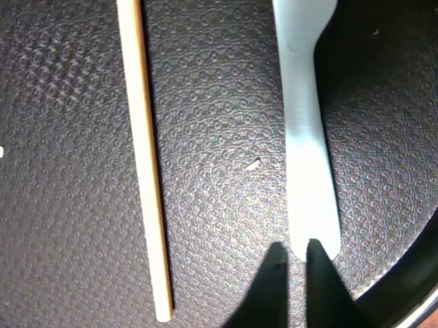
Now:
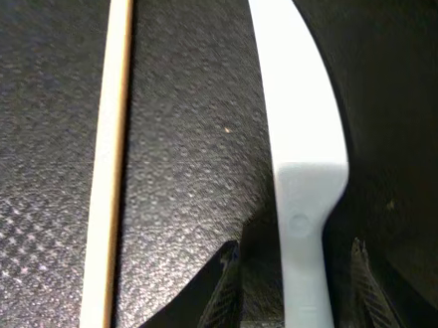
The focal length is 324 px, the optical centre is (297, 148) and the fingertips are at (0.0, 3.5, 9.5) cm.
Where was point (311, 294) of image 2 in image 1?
[304, 100]
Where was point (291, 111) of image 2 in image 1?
out of view
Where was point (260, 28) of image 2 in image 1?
out of view
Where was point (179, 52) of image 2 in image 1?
out of view
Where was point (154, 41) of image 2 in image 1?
out of view
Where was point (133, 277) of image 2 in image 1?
[166, 94]
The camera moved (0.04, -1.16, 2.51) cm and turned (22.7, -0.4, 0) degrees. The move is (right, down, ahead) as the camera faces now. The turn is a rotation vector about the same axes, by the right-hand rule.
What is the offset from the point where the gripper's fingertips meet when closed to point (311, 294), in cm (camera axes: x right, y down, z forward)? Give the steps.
In image 1: (304, 100)
Lens distortion: small
Corrected for the turn = (304, 100) rotated by (-22.7, 0.4, 0) degrees = (306, 230)
Shift in y = 230 - 294 = -64 px
Pixels from centre = 230 - 148 = 82 px
Depth = (focal length * move down - pixels from centre * move ahead) / shift = (324 * (-1.16) - 82 * 2.51) / (-64) = (-375.84 - 205.82) / (-64) = -581.66 / (-64) = 9.1 cm
Right of the camera = (x - centre x) * depth / focal length = (311 - 297) * 9.1 / 324 = 0.4 cm
Down from the camera = (y - centre y) * depth / focal length = (294 - 148) * 9.1 / 324 = 4.1 cm
Offset = (right, down, depth) - fingertips = (0.4, 4.1, 9.1) - (0.0, 3.5, 9.5) = (0.4, 0.6, -0.4) cm
Between the fingers? yes
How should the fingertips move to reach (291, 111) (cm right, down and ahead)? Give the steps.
In image 1: out of view, so can't triangulate
Estimated depth ≈ 10.0 cm
Right of the camera = (x - centre x) * depth / focal length = (291 - 297) * 10.0 / 324 = -0.2 cm
Down from the camera = (y - centre y) * depth / focal length = (111 - 148) * 10.0 / 324 = -1.1 cm
Offset = (right, down, depth) - fingertips = (-0.2, -1.1, 10.0) - (0.0, 3.5, 9.5) = (-0.2, -4.6, 0.5) cm
Between the fingers? no
